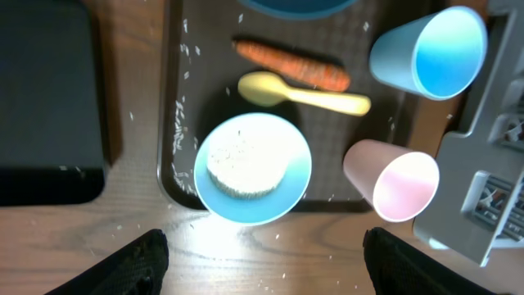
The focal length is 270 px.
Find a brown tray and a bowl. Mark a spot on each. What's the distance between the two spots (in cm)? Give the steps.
Brown tray: at (333, 37), depth ≈ 29.1 cm
Bowl: at (250, 212), depth ≈ 29.9 cm
Offset in the image plane ≈ 21.4 cm
Depth offset = 29.9 - 29.1 = 0.8 cm
Total distance = sqrt(offset in the image plane^2 + depth offset^2) = sqrt(21.4^2 + 0.8^2) = 21.4 cm
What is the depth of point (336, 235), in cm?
37.8
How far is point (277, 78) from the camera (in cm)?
28.1
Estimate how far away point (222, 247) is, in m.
0.343
